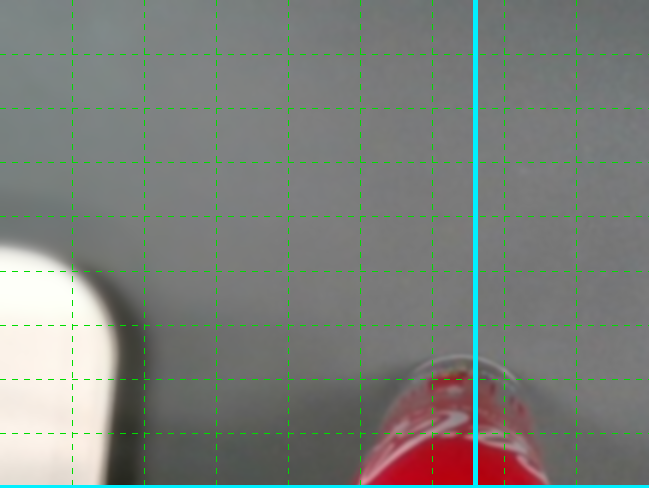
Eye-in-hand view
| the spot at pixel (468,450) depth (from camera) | 17.6 cm |
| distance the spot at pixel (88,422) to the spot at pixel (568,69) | 21.0 cm |
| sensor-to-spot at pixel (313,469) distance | 29.8 cm |
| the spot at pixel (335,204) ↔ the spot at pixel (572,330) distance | 9.4 cm |
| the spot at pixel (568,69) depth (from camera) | 27.8 cm |
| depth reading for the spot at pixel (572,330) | 28.1 cm |
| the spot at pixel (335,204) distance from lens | 29.3 cm |
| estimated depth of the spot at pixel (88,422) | 30.8 cm |
